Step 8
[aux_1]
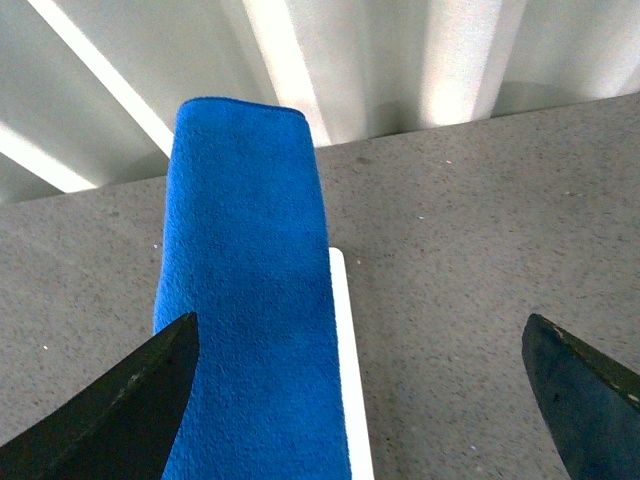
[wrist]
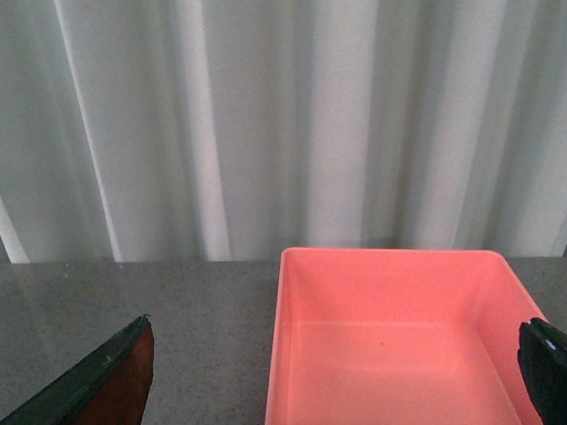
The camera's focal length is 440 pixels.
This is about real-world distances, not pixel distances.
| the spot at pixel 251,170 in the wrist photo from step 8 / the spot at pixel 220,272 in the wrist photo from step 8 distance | 16 cm |
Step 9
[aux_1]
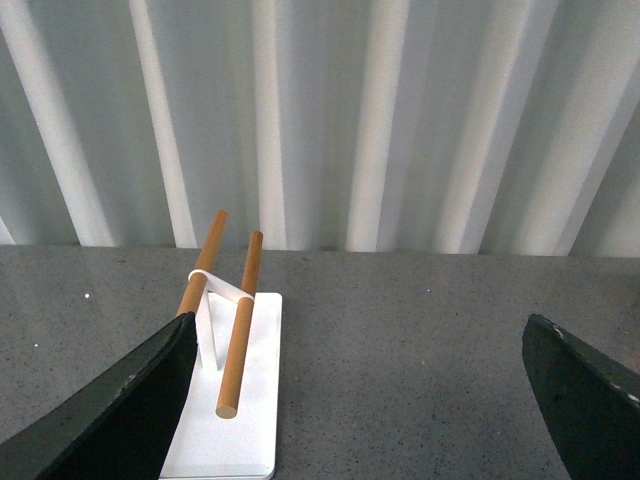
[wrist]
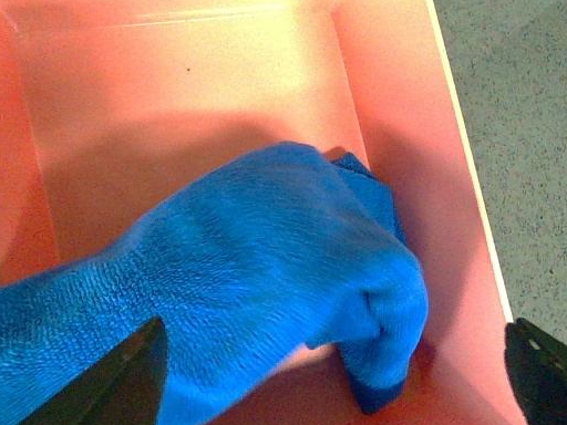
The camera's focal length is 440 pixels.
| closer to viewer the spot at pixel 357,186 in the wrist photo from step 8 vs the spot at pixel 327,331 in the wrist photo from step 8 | the spot at pixel 327,331 in the wrist photo from step 8 |
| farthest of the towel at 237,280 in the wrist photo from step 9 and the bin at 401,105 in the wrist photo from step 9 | the bin |
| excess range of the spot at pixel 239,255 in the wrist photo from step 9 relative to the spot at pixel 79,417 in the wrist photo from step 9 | 11 cm |
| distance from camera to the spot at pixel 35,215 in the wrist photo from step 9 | 25 cm |
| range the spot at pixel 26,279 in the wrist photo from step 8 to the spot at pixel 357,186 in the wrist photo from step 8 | 49 cm |
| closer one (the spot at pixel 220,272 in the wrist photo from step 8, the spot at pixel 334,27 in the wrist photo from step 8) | the spot at pixel 334,27 in the wrist photo from step 8 |
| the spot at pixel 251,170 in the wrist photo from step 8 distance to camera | 61 cm |
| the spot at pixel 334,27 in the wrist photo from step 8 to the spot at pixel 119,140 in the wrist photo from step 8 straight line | 31 cm |
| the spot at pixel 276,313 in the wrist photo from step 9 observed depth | 18 cm |
